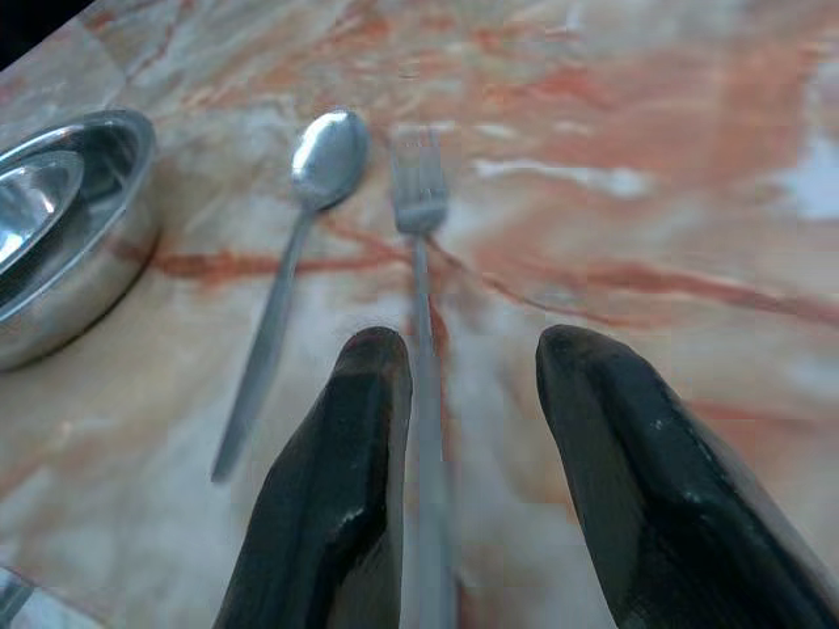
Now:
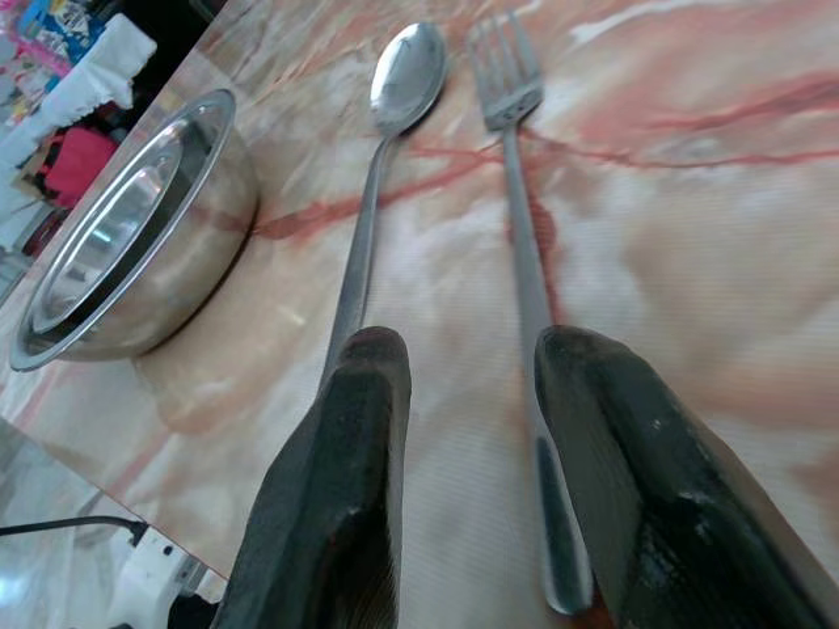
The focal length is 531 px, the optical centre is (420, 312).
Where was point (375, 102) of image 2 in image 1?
[297, 171]
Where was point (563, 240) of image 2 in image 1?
[453, 347]
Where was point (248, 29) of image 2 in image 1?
[150, 26]
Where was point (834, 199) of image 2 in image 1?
hidden
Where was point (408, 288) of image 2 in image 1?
[315, 361]
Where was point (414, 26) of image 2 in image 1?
[342, 115]
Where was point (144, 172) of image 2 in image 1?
[24, 170]
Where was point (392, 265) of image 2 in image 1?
[301, 335]
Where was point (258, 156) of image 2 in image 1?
[162, 183]
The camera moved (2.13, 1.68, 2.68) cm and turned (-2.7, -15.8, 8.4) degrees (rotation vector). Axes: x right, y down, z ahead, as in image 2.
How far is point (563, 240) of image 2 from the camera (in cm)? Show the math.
Match in image 1: (453, 347)
Lens distortion: small
Without the rotation = (453, 347) rotated by (2.7, 15.8, -8.4) degrees = (609, 306)
Parallax in y = 306 - 240 = 66 px
Pixels from centre = 306 - 312 = -6 px
Depth = (focal length · move down - pixels from centre · move ahead) / parallax = (531 · 1.68 - (-6) · 2.68) / 66 = (892.08 - (-16.08)) / 66 = 908.16 / 66 = 13.8 cm
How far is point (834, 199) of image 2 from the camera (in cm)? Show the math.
Match in image 1: hidden, so can't triangulate
Depth ≈ 10.1 cm
